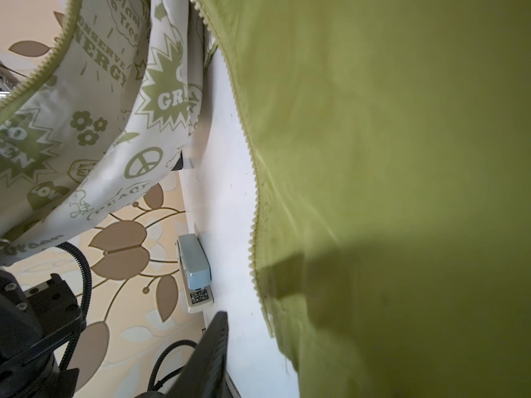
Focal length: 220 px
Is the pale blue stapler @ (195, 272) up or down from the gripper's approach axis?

down

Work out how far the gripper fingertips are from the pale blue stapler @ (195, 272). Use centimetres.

26.3cm

